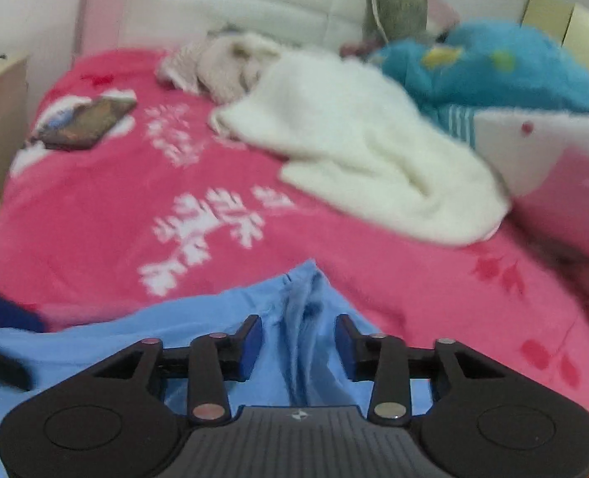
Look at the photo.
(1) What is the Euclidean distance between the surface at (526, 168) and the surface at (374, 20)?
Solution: 82.5 cm
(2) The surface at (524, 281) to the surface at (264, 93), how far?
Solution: 45.5 cm
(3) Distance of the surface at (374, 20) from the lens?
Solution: 85.4 cm
